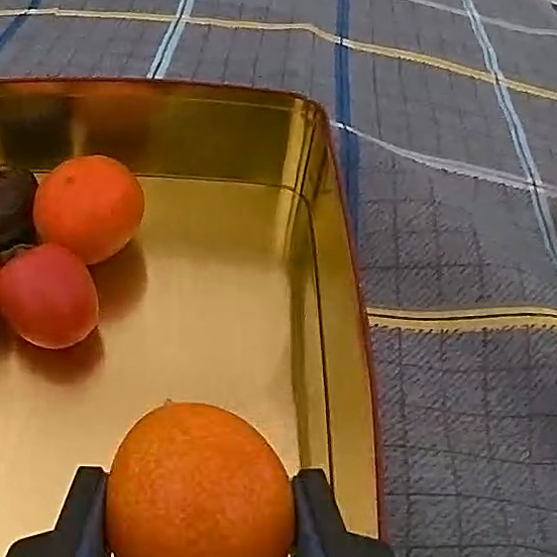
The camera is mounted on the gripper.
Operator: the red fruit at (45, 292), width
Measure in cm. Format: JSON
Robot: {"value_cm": 3.1}
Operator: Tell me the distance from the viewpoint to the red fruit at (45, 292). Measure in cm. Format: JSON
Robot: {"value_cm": 19.0}
